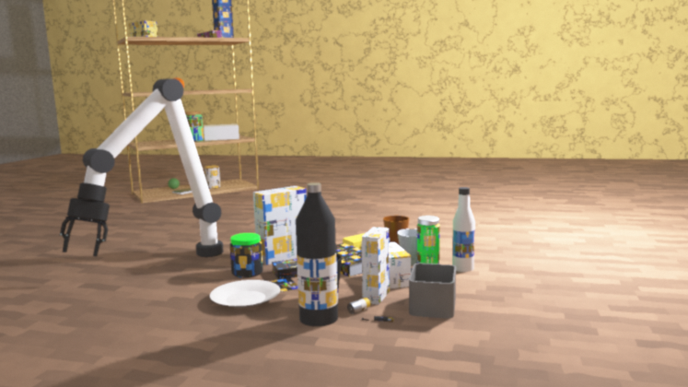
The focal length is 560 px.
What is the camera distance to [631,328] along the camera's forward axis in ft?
3.900

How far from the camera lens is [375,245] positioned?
1317 millimetres

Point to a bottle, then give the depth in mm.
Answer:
[463,233], 1539 mm

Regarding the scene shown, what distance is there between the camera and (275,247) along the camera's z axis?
1668 mm

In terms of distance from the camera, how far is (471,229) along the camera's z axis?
1.541m

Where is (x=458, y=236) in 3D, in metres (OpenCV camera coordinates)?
(0.314, 0.118, 1.547)

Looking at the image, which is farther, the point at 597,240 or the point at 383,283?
the point at 597,240

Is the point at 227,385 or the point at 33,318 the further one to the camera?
the point at 33,318

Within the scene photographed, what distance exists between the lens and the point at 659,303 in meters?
1.314

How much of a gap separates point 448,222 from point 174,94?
42.62 inches

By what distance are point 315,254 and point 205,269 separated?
56.0cm

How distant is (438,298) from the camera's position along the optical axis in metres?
1.254

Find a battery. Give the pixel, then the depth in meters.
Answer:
(358, 306), 1.291 meters

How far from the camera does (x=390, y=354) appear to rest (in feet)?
3.609

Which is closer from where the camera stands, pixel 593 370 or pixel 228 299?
pixel 593 370

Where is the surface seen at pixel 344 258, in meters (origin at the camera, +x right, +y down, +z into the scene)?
(0.000, 0.185, 1.593)

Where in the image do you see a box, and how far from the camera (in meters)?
(375, 264), 1.326 meters

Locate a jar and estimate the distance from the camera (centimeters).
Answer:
[428,240], 154.1 centimeters

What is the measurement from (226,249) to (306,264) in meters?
0.692

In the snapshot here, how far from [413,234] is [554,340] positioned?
0.602 metres

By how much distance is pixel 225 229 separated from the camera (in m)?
2.076
